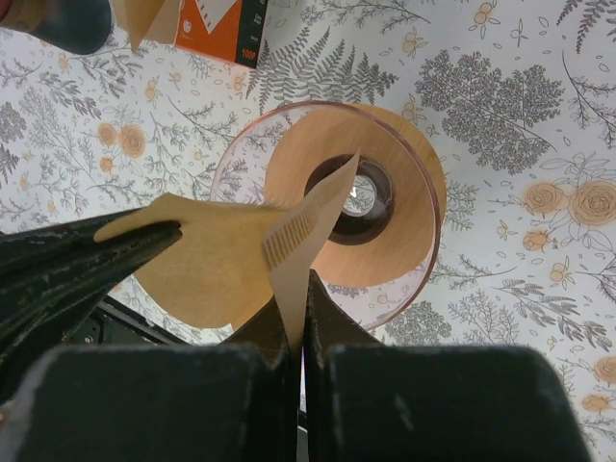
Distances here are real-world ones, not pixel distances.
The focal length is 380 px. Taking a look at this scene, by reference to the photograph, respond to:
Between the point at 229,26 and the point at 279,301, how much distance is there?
310 mm

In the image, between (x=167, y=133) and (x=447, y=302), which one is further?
(x=167, y=133)

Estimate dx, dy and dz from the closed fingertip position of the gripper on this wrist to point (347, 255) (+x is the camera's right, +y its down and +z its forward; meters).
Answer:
(0.030, -0.002, 0.103)

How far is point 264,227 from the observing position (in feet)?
0.436

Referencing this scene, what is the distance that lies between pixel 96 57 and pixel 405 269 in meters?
0.450

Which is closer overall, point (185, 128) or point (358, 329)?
point (358, 329)

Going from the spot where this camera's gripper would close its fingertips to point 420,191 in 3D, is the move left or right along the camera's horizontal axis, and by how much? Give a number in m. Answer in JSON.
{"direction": "right", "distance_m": 0.070}

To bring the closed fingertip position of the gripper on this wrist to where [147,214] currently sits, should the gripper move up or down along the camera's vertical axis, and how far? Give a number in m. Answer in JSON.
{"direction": "up", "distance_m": 0.023}

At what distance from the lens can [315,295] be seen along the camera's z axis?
11.3cm

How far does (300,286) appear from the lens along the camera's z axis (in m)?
0.119

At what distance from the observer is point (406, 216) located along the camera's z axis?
0.234 meters

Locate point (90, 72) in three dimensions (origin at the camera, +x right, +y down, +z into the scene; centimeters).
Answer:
(-26.7, -19.8, 46.3)

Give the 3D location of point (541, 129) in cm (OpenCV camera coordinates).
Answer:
(20.3, -8.9, 32.2)

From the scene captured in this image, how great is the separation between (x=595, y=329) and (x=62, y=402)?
434 millimetres

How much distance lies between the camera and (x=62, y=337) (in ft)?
0.390

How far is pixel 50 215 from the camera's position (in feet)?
1.796

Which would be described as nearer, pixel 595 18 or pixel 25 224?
pixel 595 18

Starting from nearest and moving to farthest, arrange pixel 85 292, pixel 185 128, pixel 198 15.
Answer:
1. pixel 85 292
2. pixel 198 15
3. pixel 185 128

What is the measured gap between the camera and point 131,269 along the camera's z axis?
0.363 ft

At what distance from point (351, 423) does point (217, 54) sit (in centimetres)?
34.8

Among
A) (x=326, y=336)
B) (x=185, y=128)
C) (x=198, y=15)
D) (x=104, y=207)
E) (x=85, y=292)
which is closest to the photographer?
(x=326, y=336)

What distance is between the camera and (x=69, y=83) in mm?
477

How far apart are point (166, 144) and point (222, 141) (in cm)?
7.8

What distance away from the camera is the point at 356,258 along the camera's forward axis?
0.251 m

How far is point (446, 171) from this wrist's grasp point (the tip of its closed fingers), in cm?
25.8

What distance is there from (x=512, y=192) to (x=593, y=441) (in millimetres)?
263

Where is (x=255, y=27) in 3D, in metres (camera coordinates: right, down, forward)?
(-0.050, -0.201, 0.367)
